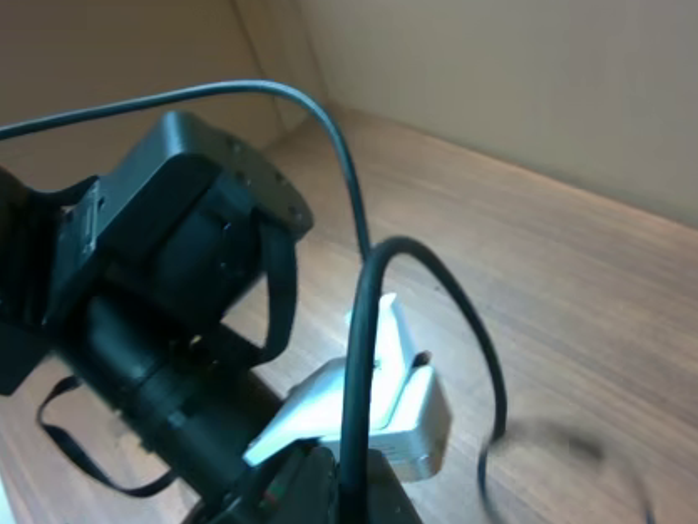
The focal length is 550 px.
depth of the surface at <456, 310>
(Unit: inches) Roughly 25.7 in from the viewpoint.
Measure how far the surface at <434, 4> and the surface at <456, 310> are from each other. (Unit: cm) Close to 40.9 cm.
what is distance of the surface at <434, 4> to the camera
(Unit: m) The surface at <434, 4> sits about 0.728 m away.
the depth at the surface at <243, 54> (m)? Close to 0.929 m.
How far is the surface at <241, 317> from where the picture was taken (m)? Roughly 0.749 m from the viewpoint.
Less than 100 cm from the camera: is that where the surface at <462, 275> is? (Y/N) Y
